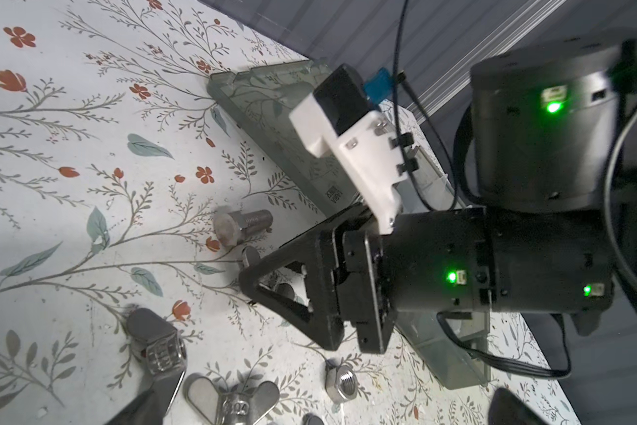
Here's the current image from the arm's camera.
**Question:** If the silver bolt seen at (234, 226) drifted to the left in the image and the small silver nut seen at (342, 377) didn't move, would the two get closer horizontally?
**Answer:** no

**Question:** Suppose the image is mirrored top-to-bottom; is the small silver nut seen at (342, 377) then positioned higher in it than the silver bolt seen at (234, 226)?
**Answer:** yes

